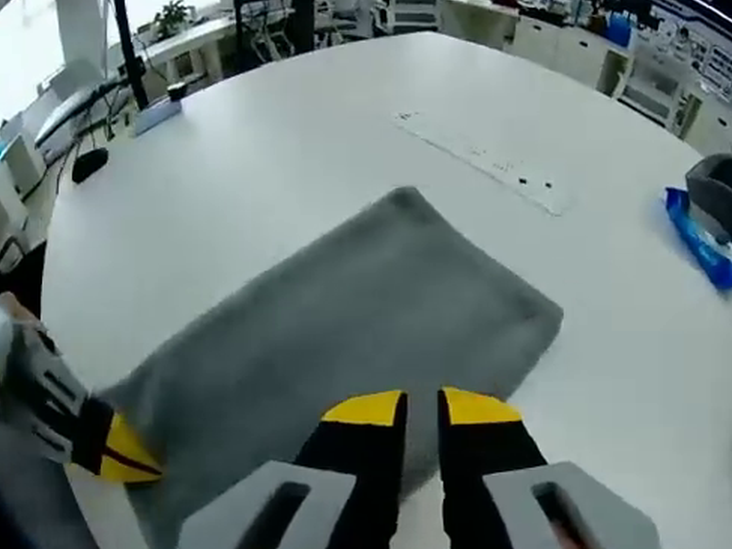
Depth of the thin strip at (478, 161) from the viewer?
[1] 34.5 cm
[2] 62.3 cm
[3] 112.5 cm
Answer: 1
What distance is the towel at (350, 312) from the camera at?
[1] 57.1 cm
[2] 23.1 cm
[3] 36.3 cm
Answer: 2
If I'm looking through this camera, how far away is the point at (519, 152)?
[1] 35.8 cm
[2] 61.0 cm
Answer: 1
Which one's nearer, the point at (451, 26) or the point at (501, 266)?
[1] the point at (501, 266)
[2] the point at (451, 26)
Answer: 1
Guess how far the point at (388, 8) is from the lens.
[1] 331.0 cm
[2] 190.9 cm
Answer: 2
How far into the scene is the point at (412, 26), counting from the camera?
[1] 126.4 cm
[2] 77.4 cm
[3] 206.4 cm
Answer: 3
